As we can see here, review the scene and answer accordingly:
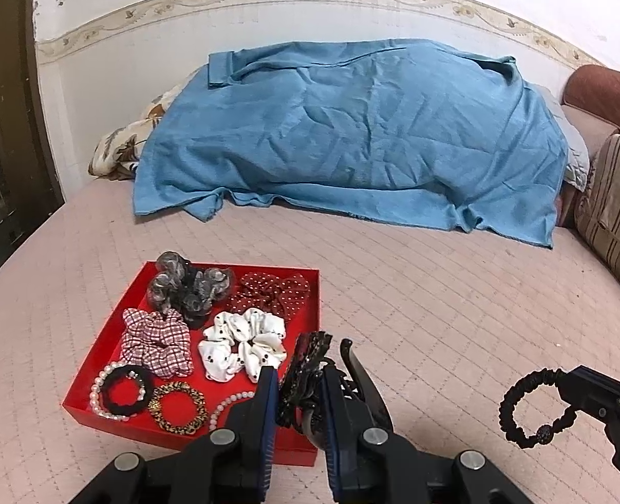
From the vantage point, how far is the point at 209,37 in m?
0.755

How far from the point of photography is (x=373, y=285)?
0.428 metres

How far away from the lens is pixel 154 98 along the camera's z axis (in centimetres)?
85.4

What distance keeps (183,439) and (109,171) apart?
770 millimetres

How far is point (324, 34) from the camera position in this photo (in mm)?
753

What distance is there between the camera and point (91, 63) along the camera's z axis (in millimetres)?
760

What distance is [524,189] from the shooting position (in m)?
0.606

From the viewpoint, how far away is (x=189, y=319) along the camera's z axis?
323 millimetres

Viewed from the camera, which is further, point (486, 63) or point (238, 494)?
point (486, 63)

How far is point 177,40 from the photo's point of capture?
2.475ft

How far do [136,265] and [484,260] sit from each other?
582mm

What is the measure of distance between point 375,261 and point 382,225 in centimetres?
12.1

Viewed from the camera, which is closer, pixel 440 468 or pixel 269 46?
pixel 440 468

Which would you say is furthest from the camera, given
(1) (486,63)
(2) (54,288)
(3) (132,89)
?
(3) (132,89)

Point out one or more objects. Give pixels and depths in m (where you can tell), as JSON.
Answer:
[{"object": "red tray", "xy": [107, 346], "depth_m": 0.284}, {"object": "black hair tie", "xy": [533, 411]}, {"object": "blue blanket", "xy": [354, 135], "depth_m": 0.582}]

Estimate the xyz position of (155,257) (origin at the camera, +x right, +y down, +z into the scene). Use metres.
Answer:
(-0.243, 0.003, 0.460)

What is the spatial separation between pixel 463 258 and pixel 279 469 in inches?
17.35

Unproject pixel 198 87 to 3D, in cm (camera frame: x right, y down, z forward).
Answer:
(-29.3, -45.7, 73.6)
